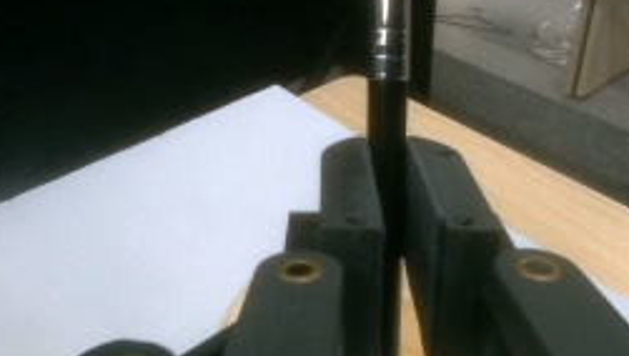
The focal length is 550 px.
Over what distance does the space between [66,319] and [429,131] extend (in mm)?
320

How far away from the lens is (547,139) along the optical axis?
1.752 meters

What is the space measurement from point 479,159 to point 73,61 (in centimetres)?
52.4

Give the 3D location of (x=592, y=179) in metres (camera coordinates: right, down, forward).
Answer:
(0.865, 0.004, 1.660)

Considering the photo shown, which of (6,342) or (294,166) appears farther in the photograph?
(294,166)

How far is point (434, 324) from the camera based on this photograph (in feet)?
0.255

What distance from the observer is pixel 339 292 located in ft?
0.215

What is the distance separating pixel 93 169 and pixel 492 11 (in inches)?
87.46

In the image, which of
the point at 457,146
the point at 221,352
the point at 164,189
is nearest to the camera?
the point at 221,352

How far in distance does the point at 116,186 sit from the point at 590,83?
170.2 centimetres

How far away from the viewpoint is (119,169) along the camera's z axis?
44.5cm

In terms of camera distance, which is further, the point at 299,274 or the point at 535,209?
the point at 535,209

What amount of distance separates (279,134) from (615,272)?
272mm

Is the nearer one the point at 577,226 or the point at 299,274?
the point at 299,274

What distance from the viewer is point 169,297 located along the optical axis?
338 millimetres

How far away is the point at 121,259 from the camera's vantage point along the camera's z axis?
0.365 metres

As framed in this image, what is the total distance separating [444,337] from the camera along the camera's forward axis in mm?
78

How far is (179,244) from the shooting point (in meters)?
0.372

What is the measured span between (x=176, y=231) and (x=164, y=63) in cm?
48.9

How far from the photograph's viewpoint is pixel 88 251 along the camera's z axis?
0.373 meters

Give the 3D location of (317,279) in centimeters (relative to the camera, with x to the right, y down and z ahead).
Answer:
(0.0, 1.2, 6.8)

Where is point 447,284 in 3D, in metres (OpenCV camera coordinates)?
(0.018, 0.015, 0.075)

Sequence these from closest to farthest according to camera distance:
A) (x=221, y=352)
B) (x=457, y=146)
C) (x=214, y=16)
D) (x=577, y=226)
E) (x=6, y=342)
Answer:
(x=221, y=352), (x=6, y=342), (x=577, y=226), (x=457, y=146), (x=214, y=16)
